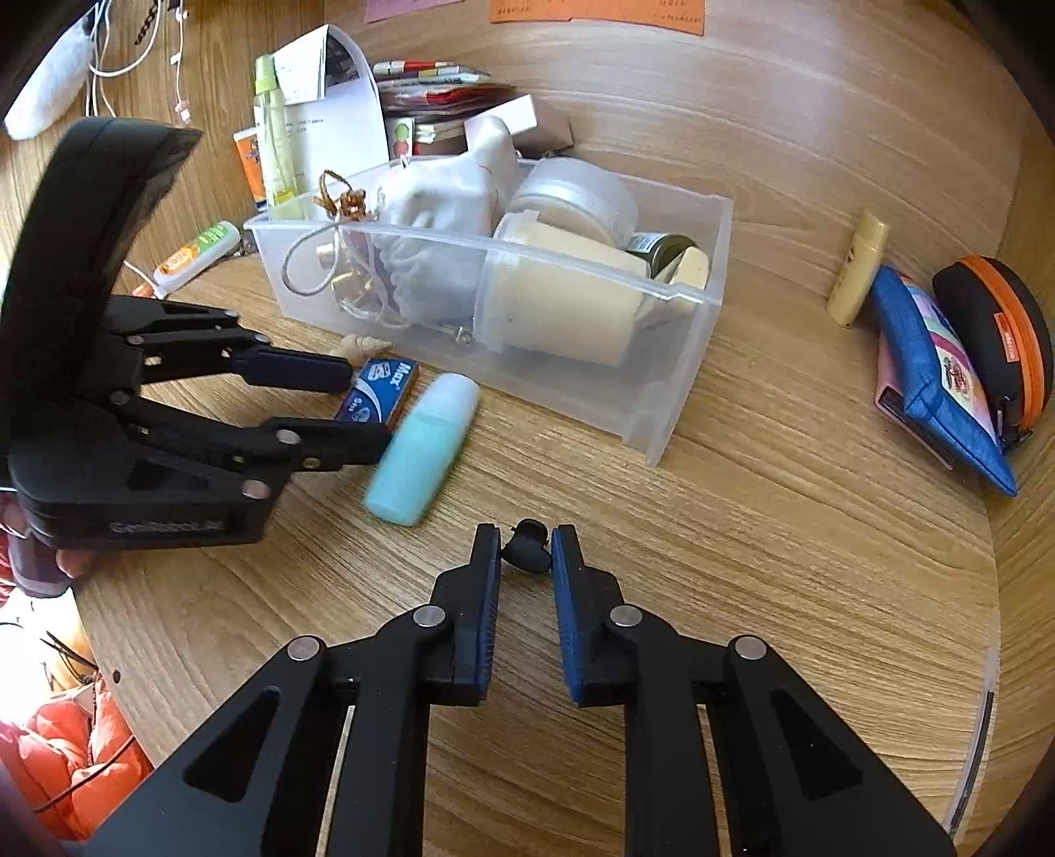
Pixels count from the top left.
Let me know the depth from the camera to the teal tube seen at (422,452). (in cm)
Roughly 14.9 centimeters.
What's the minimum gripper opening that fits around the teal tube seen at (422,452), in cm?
Roughly 2.7 centimeters.
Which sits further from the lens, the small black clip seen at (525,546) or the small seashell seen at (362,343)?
The small seashell.
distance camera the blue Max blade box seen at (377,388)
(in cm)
Roughly 17.6 centimeters.
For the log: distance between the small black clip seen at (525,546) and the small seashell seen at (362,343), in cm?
Roughly 13.8 centimeters.
